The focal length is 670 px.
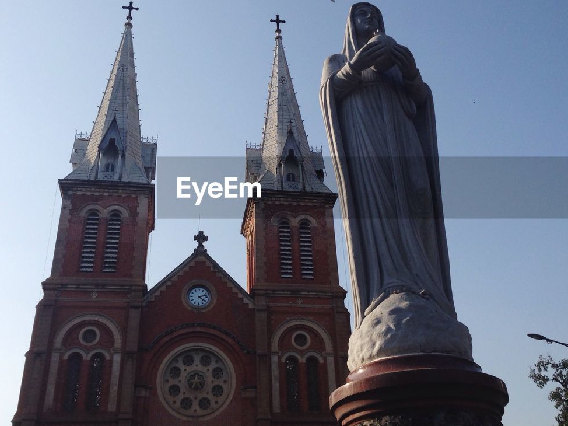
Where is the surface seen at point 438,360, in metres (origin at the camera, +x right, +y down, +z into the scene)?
(1.10, 1.05, 4.80)

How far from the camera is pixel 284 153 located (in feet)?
101

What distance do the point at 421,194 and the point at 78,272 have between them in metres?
22.3

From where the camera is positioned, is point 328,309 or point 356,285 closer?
point 356,285

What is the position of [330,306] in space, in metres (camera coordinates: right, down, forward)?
(1.89, 3.74, 27.07)

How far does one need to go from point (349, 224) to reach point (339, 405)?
5.22ft

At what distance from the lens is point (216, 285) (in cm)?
2720

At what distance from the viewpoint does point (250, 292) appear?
27466 millimetres

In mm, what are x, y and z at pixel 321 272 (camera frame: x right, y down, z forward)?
(1558, 2475, 27800)

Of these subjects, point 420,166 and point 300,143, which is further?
point 300,143

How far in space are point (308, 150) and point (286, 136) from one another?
1.27 m

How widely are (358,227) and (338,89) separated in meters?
1.40

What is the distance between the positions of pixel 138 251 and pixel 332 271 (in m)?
7.99

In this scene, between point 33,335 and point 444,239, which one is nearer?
point 444,239

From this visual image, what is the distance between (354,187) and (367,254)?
2.19 ft

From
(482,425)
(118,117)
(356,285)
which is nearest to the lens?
(482,425)

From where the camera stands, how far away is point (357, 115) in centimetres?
628

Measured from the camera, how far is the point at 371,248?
18.8 ft

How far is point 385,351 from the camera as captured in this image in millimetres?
5011

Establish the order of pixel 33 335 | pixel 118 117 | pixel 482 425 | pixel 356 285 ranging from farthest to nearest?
pixel 118 117
pixel 33 335
pixel 356 285
pixel 482 425

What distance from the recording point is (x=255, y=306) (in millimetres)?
26456

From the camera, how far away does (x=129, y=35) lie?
3495cm

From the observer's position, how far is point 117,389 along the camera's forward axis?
78.4 ft
